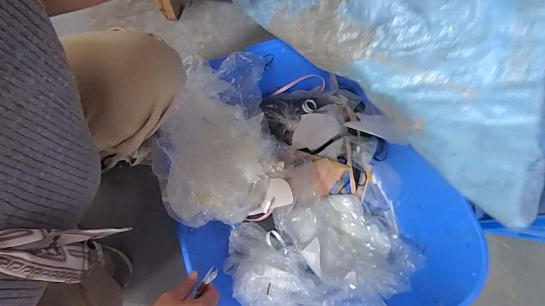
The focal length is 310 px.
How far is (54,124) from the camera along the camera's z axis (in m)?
0.241

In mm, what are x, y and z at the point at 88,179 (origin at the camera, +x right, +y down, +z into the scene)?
(-173, 25, 291)

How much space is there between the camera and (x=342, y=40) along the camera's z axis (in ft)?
1.441

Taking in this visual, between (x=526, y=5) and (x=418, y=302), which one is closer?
(x=526, y=5)

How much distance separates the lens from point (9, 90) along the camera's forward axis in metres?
0.204

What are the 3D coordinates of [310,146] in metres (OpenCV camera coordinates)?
(0.091, -0.015, 0.732)

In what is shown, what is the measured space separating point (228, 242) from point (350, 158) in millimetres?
340

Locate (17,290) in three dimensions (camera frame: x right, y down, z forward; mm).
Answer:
(-211, 114, 255)

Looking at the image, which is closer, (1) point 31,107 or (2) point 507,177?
(1) point 31,107

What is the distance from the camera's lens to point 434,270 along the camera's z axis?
0.592m

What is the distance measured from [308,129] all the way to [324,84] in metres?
0.122

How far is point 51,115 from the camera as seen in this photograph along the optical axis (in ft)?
0.776

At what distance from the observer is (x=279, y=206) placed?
2.114 feet

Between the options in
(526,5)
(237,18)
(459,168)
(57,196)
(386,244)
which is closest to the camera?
(57,196)

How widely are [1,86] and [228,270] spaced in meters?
0.507

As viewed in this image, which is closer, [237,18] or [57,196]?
[57,196]

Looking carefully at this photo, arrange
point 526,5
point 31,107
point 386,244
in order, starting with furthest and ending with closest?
point 386,244 → point 526,5 → point 31,107

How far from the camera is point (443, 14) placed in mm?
372

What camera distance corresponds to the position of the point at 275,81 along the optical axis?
721 mm

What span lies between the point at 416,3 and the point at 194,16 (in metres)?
0.664

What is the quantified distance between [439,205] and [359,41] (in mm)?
388

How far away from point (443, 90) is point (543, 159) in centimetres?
21.4

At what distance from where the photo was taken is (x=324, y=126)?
71.9 centimetres
